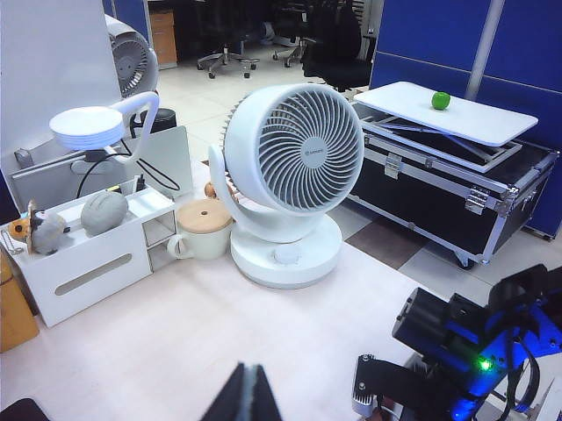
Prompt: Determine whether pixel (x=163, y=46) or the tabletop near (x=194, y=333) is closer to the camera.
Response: Comparing pixel (x=163, y=46) with the tabletop near (x=194, y=333), the nearer to the camera is the tabletop near (x=194, y=333).

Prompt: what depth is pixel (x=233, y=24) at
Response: From the viewpoint of this photo, pixel (x=233, y=24) is 4388 millimeters away.

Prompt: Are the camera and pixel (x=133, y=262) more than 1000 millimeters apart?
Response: No.

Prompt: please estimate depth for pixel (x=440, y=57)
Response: Relative to the camera, pixel (x=440, y=57) sits at a depth of 2104 millimeters.

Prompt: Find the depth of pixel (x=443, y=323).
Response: The distance from the camera to pixel (x=443, y=323) comes out to 396 millimeters.

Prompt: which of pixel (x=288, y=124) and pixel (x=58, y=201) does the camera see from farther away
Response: In this photo, of pixel (x=288, y=124) and pixel (x=58, y=201), the more distant one is pixel (x=58, y=201).

